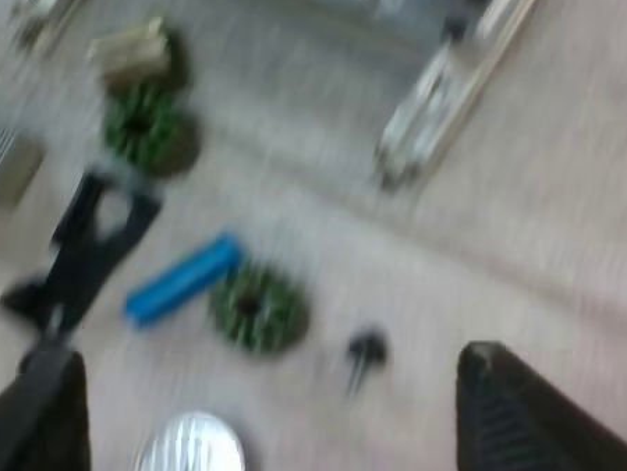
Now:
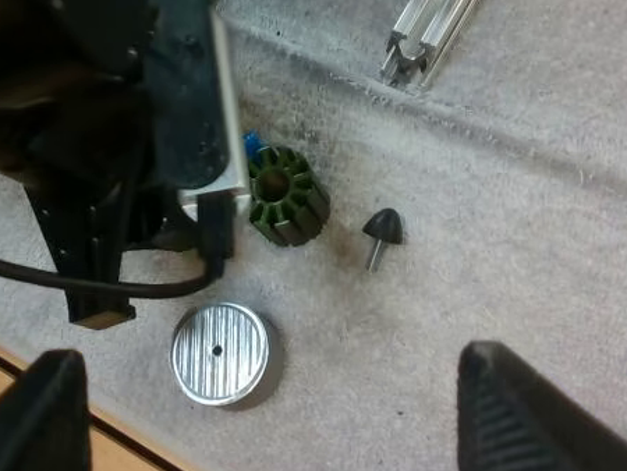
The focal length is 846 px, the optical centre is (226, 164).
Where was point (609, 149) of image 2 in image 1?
[606, 278]
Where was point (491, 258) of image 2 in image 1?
hidden
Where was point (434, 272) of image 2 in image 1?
[420, 403]
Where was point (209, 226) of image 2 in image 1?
moved
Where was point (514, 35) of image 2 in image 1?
[507, 148]
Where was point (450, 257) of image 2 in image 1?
[438, 387]
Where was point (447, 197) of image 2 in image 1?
[436, 320]
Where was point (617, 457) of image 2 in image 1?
on the gripper
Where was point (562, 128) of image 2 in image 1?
[556, 252]
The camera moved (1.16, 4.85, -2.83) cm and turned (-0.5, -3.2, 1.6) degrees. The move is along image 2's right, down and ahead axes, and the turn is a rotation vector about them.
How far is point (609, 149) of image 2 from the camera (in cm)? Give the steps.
In image 1: (606, 278)
Lens distortion: small
With the camera's turn undone = (606, 278) rotated by (0.5, 3.2, -1.6) degrees = (667, 262)
Parallax in y = 262 - 149 = 113 px
Pixels from centre = 262 - 164 = 98 px
Depth = (focal length * move down - pixels from centre * move ahead) / parallax = (846 * 4.85 - 98 * (-2.83)) / 113 = (4103.1 - (-277.34)) / 113 = 4380.44 / 113 = 38.8 cm
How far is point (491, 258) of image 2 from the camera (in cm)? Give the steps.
In image 1: hidden, so can't triangulate
Depth by eye ≈ 39.3 cm
